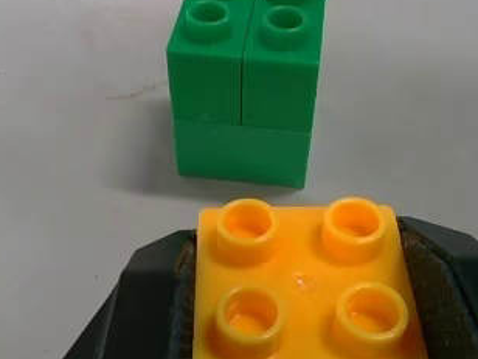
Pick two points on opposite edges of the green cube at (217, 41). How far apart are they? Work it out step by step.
True size ≈ 1.5 cm
Endpoints: (171, 36), (244, 45)
Size in the image = sqrt((244 - 171)^2 + (45 - 36)^2) = 74 px
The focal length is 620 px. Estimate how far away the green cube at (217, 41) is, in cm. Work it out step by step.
Depth = focal length * true size / size in the image = 620 * 1.5 / 74 = 12.6 cm
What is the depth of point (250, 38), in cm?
12.6
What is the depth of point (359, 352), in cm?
7.8
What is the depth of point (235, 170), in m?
0.148
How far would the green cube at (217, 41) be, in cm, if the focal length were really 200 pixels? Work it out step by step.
Depth = focal length * true size / size in the image = 200 * 1.5 / 74 = 4.1 cm
